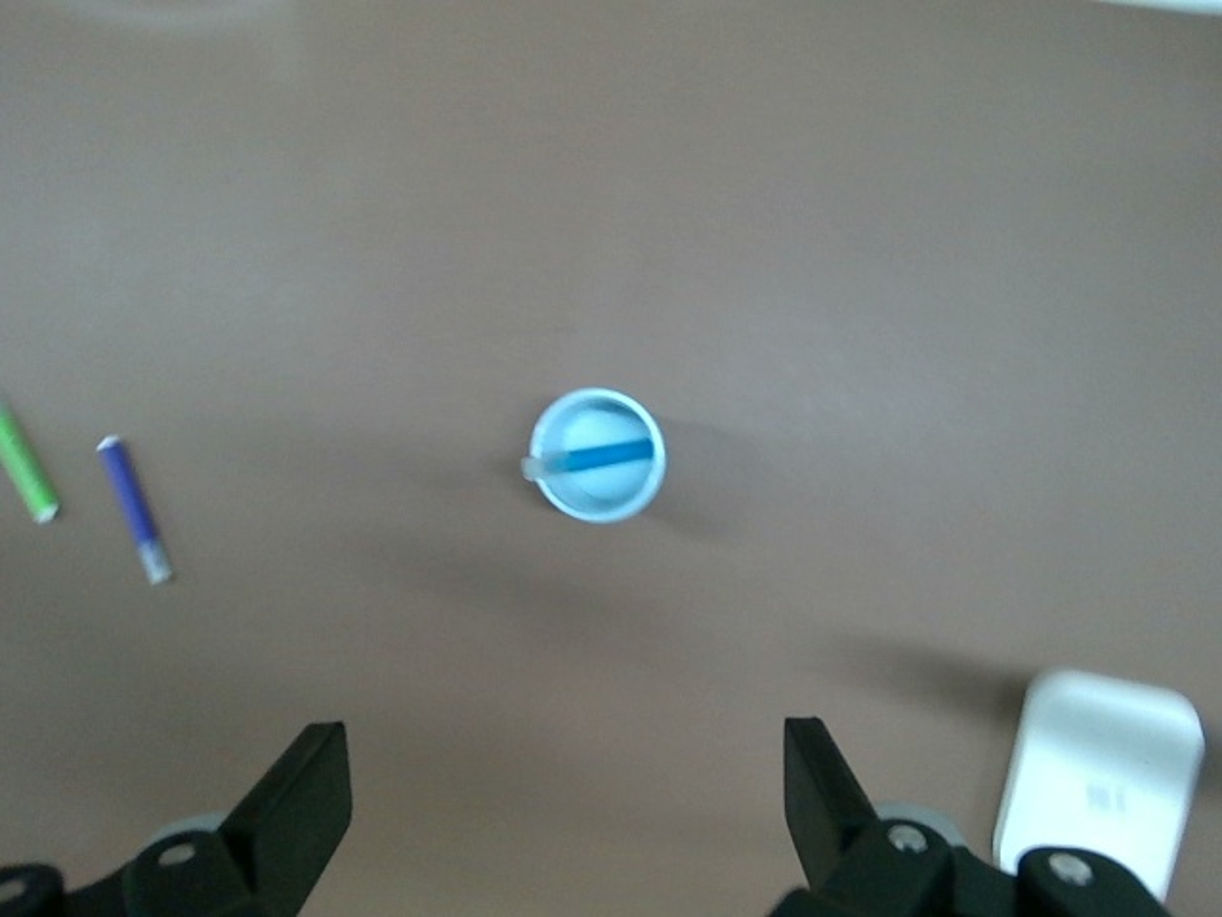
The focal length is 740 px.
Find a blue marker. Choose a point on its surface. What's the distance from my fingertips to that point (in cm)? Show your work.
Where the fingertips would meet: at (566, 730), depth ≈ 16.4 cm
Blue marker: at (111, 453), depth ≈ 64.1 cm
Forward = object depth − fingertip depth = 64.1 − 16.4 = 47.7 cm
Right of the fingertips ≈ -43.1 cm
Down from the fingertips ≈ -6.6 cm
Straight-line distance = √(forward² + right² + down²) = √(47.7² + (-43.1)² + (-6.6)²) = 64.6 cm
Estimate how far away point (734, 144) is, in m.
0.57
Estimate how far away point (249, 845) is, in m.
0.11
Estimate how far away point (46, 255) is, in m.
0.65
